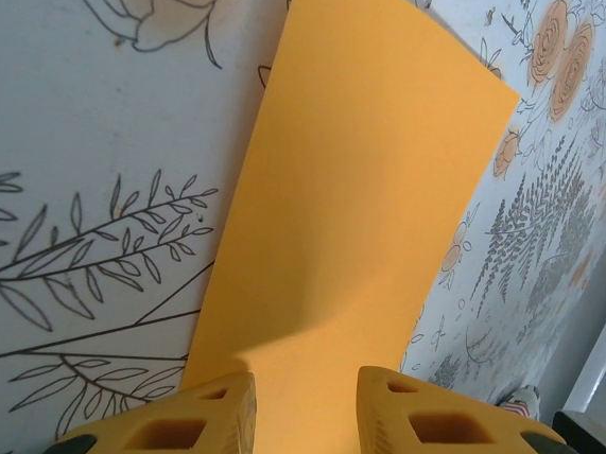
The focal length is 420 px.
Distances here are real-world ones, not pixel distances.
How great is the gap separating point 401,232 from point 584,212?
0.946 feet

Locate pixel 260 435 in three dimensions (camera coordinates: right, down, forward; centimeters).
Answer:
(-1.1, 5.3, 10.5)

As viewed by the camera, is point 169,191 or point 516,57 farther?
point 516,57

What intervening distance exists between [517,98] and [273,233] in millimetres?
112

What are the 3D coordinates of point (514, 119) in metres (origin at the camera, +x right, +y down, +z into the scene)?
(0.076, -0.039, 0.150)

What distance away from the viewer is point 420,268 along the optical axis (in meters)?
0.138

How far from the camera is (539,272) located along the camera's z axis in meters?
0.288

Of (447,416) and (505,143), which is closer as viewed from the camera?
(447,416)

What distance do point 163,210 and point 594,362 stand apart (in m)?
0.787

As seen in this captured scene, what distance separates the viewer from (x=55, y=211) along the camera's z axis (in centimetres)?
5.1

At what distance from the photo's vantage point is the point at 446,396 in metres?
0.075

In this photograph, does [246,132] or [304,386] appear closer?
[246,132]

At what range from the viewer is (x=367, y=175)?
3.77 inches

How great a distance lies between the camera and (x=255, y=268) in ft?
0.265

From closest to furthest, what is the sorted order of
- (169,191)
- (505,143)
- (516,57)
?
(169,191)
(516,57)
(505,143)

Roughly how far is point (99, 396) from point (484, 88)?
12.4cm

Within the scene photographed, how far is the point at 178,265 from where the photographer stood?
68mm

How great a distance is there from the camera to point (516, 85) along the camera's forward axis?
0.140m

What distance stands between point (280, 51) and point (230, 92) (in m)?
0.011

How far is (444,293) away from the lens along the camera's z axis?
0.539ft

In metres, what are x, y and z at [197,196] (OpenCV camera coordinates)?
(-0.017, -0.005, 0.066)

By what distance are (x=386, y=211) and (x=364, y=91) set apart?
3.4cm

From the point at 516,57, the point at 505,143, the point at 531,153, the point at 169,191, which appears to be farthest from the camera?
the point at 531,153
